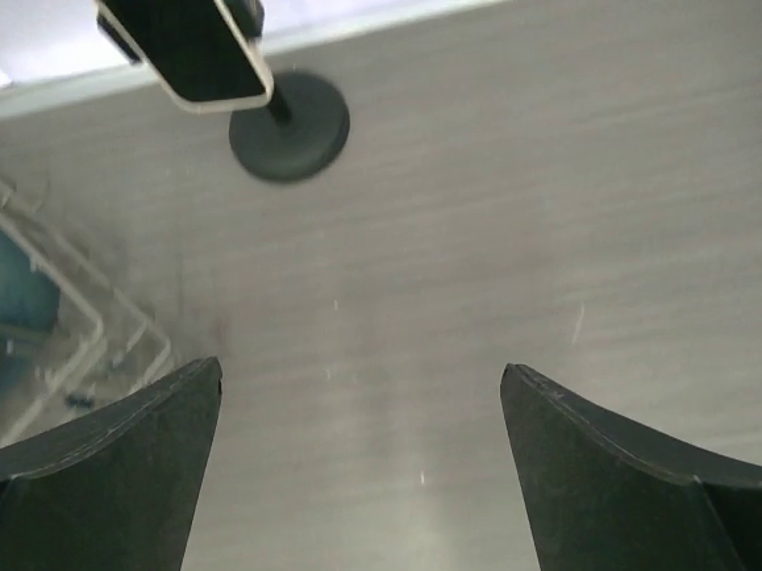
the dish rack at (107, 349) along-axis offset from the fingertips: 18.3 centimeters
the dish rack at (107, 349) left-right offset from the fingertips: 22.7 centimeters left
